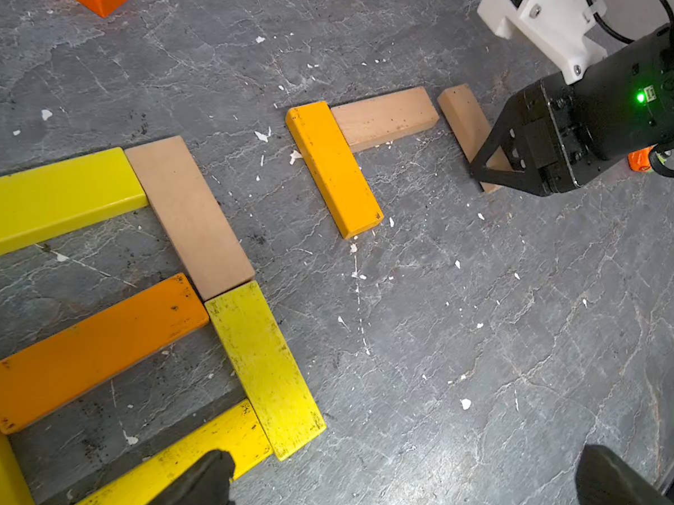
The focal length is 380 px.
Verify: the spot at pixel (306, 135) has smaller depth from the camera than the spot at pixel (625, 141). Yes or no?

No.

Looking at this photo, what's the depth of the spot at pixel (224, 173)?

Roughly 257 mm.

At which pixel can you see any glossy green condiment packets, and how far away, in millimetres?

I can't find the glossy green condiment packets in this picture.

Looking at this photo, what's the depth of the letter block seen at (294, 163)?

I don't see any letter block in this image.

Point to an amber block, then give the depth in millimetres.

(333, 169), 261 mm

